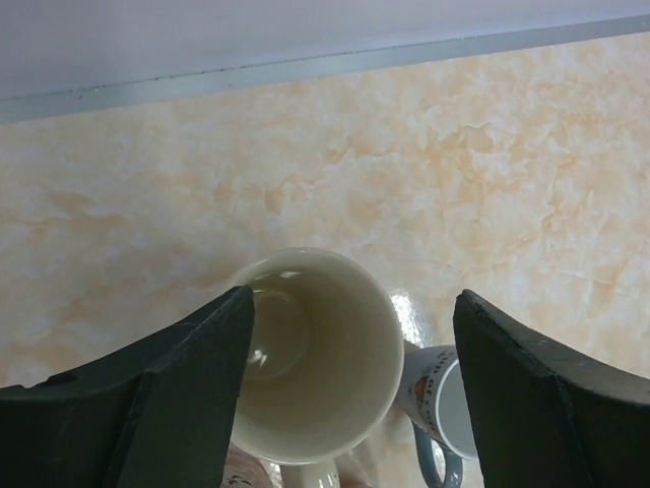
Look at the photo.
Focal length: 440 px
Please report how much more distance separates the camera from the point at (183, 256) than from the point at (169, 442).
0.231 metres.

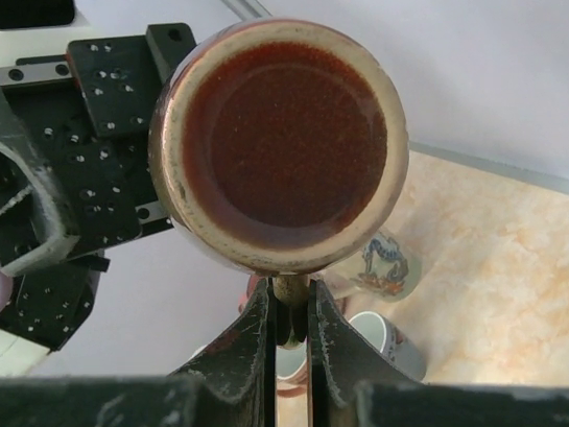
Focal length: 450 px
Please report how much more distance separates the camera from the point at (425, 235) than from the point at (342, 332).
0.506 metres.

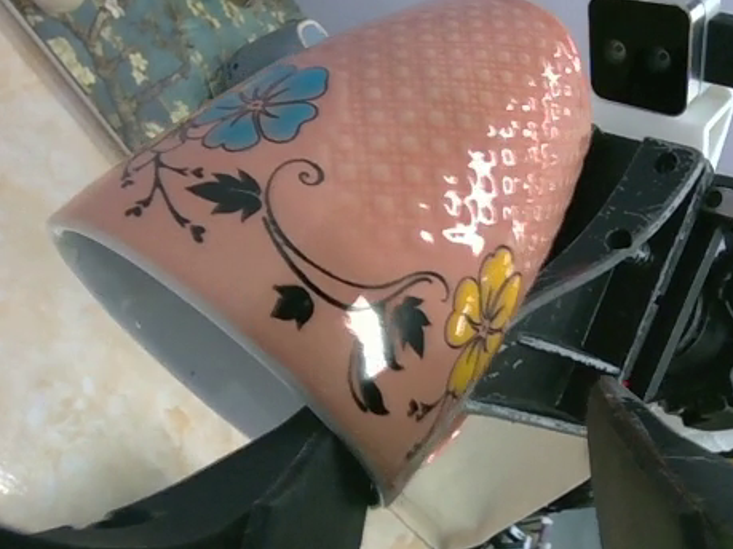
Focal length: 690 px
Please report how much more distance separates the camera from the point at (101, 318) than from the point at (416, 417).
0.383 metres.

